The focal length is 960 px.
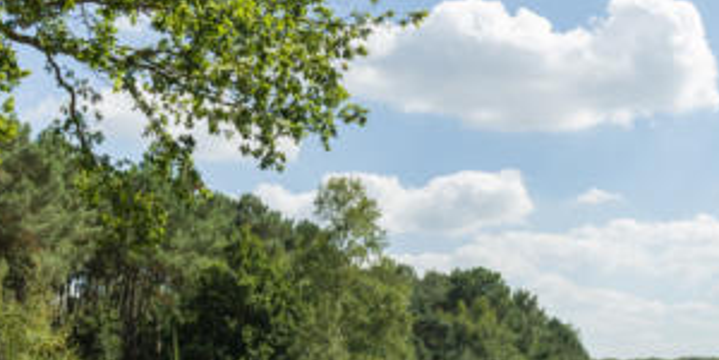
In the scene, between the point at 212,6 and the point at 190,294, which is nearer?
the point at 212,6

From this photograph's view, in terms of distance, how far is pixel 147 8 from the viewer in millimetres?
10963

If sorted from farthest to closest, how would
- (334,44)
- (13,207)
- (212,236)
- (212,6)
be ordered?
(212,236)
(13,207)
(334,44)
(212,6)

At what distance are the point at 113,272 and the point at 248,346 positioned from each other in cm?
1406

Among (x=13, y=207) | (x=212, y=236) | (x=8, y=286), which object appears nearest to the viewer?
(x=13, y=207)

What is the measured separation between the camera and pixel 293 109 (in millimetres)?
11858

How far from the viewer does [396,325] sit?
53.4m

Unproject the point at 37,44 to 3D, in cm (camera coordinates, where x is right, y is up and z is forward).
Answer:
(-357, 149, 1123)

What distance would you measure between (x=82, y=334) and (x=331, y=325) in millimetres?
12896

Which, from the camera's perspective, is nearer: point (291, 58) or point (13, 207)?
point (291, 58)

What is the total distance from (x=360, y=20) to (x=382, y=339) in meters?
42.1

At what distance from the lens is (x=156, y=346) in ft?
182

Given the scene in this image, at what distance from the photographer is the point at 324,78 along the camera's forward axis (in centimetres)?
1207

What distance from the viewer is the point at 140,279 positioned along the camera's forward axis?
62.1 metres

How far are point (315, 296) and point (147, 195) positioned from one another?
40.9 metres

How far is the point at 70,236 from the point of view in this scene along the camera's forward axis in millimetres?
43705

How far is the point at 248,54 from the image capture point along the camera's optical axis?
1133 cm

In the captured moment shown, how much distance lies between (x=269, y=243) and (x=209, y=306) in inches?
721

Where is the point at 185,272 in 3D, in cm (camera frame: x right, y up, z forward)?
(-989, -534, 5603)

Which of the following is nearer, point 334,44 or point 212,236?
point 334,44

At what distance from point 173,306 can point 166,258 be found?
7.17 metres

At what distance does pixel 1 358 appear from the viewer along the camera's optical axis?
7710 mm

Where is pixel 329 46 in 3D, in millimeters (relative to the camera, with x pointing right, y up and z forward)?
(-357, 1650, 12255)
